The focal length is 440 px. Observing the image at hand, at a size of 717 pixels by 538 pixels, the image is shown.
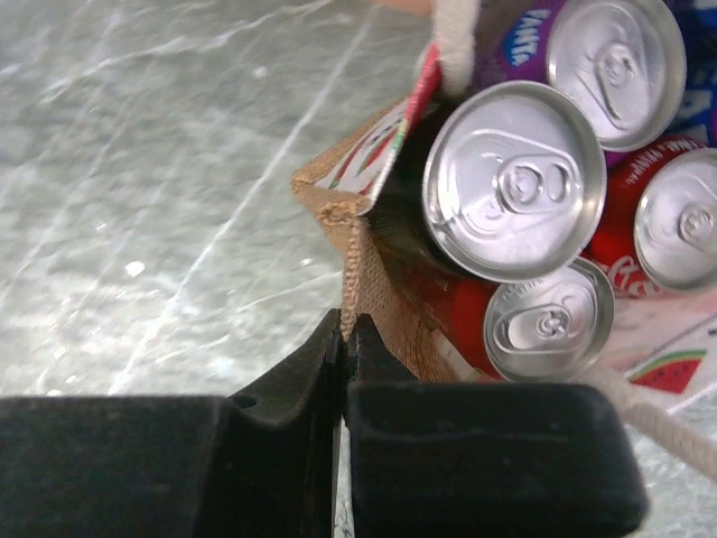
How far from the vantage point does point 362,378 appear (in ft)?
0.283

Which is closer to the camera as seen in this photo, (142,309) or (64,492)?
(64,492)

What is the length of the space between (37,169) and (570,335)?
271mm

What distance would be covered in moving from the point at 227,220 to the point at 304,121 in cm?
7.1

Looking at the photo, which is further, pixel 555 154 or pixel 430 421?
pixel 555 154

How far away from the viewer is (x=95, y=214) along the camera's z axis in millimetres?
243

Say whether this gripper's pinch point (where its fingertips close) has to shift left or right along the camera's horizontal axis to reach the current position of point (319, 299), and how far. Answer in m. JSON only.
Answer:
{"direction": "left", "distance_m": 0.026}

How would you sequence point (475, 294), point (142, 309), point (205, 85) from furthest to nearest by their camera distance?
point (142, 309), point (205, 85), point (475, 294)

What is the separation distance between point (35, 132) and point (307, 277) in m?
0.163

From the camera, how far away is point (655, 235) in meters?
0.154

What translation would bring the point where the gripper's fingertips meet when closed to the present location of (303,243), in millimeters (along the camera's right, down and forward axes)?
(-35, -30, 112)

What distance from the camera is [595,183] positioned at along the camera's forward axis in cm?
13.0

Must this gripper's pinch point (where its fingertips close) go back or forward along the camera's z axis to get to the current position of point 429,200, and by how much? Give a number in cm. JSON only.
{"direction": "back", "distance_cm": 2.8}

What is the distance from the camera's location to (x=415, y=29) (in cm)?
24.4

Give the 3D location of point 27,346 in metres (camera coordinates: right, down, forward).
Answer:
(-0.197, 0.047, 0.253)

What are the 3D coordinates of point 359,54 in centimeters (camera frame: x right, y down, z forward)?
(-0.4, -11.7, 24.3)

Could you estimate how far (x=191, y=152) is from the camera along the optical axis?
0.796ft

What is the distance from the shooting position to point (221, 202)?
250 millimetres

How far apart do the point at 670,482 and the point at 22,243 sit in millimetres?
476

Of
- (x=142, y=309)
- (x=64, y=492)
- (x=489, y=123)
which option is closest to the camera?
(x=64, y=492)

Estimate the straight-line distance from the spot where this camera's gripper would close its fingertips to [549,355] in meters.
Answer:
0.069

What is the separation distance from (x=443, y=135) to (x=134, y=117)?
192mm

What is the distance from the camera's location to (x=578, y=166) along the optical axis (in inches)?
5.11

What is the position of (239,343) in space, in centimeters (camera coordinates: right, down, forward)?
(-7.8, 4.8, 27.0)

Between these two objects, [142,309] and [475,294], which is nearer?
[475,294]

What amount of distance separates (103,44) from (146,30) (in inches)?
0.90

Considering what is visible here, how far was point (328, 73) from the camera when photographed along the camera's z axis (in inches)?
9.57
